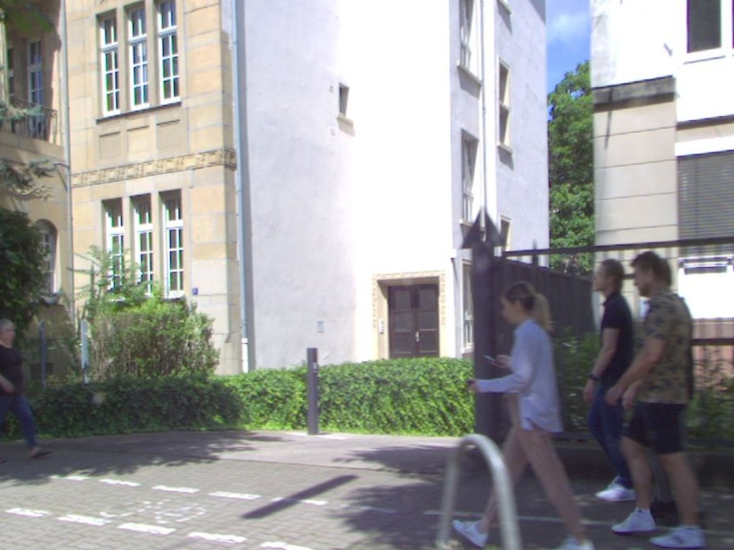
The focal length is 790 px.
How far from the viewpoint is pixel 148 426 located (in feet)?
38.7

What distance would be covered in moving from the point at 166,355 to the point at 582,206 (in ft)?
59.9

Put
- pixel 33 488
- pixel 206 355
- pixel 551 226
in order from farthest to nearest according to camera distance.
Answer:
pixel 551 226 > pixel 206 355 > pixel 33 488

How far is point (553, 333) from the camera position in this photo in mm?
4817

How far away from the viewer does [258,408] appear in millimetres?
13015

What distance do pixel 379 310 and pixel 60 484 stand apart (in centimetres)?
1418

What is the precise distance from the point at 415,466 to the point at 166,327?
8722 mm

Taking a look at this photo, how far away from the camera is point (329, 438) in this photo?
11819mm

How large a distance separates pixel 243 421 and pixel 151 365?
12.5ft

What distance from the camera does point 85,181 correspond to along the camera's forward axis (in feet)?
59.4

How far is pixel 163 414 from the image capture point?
1215 centimetres

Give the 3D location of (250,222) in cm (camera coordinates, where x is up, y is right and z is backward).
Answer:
(107, -251, -1703)

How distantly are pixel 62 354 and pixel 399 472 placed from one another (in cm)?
1229

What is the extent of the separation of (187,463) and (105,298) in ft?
27.7

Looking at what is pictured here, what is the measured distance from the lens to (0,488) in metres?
7.55

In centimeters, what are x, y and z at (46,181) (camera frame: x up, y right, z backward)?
(201, -722, -1776)

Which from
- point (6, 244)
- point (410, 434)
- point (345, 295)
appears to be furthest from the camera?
point (345, 295)

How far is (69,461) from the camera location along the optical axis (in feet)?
29.3

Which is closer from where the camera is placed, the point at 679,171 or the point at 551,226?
the point at 679,171

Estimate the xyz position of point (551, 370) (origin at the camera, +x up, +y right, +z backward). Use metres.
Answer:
(-0.55, 1.10, -4.73)

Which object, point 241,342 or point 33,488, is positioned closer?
point 33,488

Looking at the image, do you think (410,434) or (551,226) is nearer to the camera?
(410,434)

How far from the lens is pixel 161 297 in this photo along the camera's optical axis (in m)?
16.2
